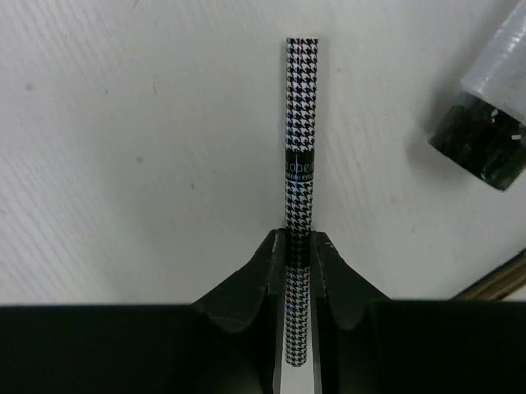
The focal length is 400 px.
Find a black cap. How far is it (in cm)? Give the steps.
Position in the image: (476, 134)
Edges: (447, 115), (525, 167)
Size in the image = √((525 - 447)² + (167 - 115)²) = 94 px
Physical size ≈ 2.8 cm
Distance = focal length · physical size / size in the image = 400 · 2.8 / 94 = 11.9 cm
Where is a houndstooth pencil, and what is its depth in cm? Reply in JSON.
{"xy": [302, 48], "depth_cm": 12.4}
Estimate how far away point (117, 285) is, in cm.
15.8
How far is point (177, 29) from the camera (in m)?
0.12
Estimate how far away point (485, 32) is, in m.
0.13
